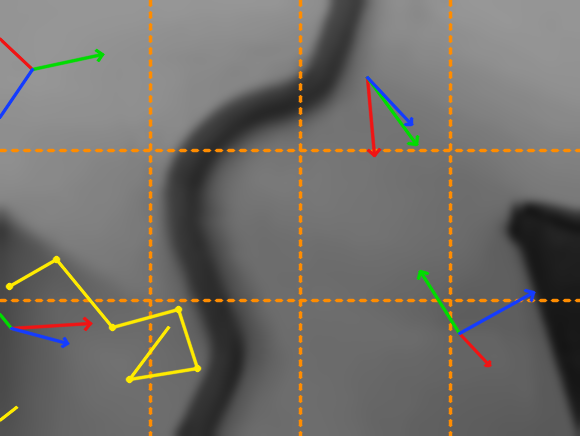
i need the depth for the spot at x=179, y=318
0.099 meters.
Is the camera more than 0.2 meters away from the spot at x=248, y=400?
Nope.
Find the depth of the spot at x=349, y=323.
0.102 meters.
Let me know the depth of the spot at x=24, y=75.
0.099 meters.
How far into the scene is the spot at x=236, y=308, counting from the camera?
0.100 meters.
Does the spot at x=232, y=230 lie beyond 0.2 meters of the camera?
Nope.
